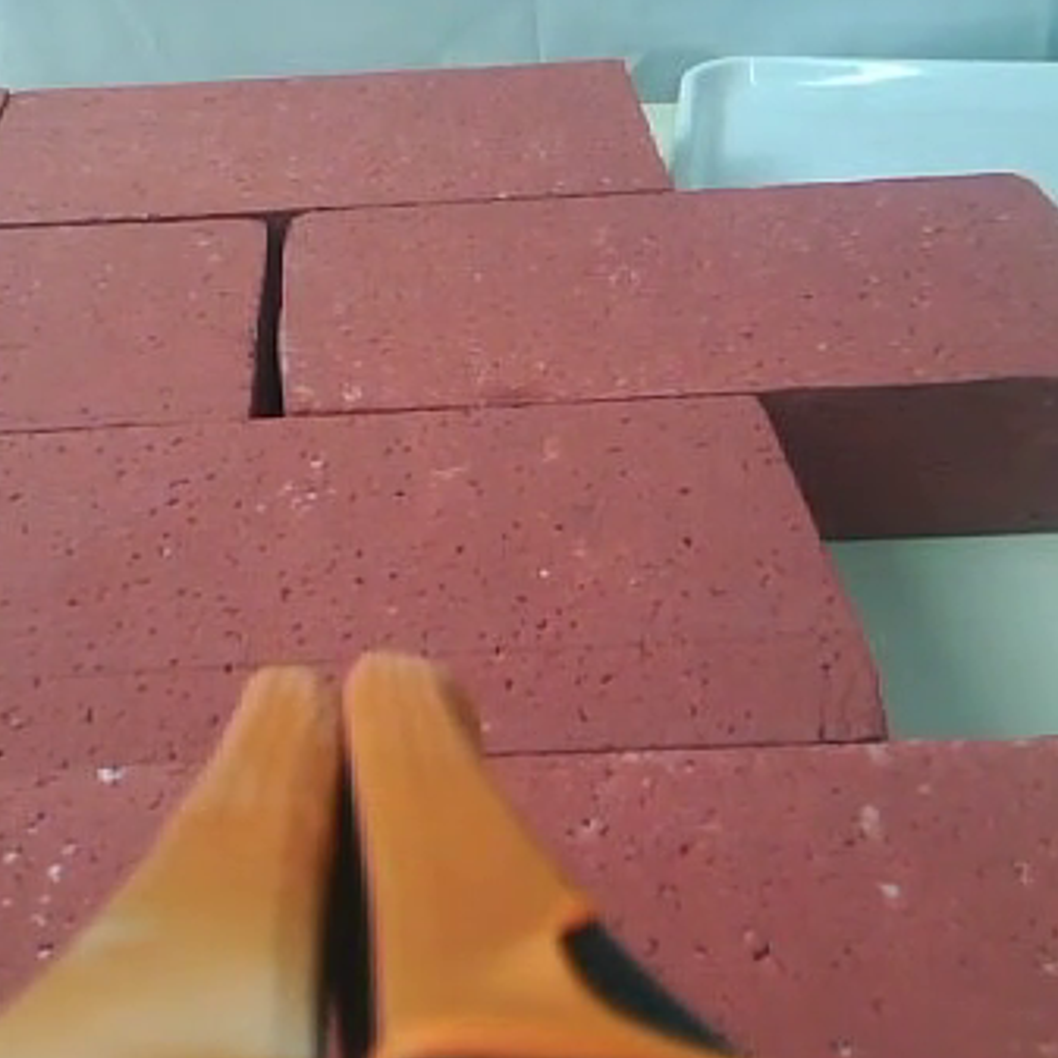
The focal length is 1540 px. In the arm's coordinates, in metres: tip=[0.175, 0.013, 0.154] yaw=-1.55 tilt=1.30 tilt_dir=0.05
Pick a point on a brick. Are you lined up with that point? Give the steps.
Brick: at (959, 368)
Where the gripper would land, going straight down: below the image
Gap right in the image ≈ 0.144 m
Gap up in the image ≈ 0.243 m
Image right, in the arm's axes = (cos(yaw), sin(yaw)) = (cos(-1.55), sin(-1.55)) = (0.021, -1.000)
Image up, in the arm's axes = (-sin(yaw), cos(yaw)) = (1.000, 0.021)
Move = gap right × image right + gap up × image up = 0.144 × (0.021, -1.000) + 0.243 × (1.000, 0.021) = (0.246, -0.139) m
Target = tip + move = (0.175, 0.013) + (0.246, -0.139) = (0.421, -0.126) m
Length of the move = √(0.246² + (-0.139)²) = 0.283 m
Lined up (within 0.02 m)? 0.283 ≥ 0.02, so no
